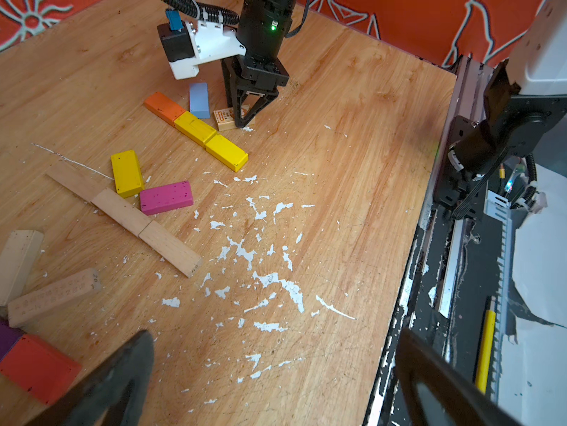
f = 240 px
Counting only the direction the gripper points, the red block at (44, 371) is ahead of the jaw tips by 6.7 cm.
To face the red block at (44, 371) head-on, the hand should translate 20.9 cm to the left and 13.6 cm down.
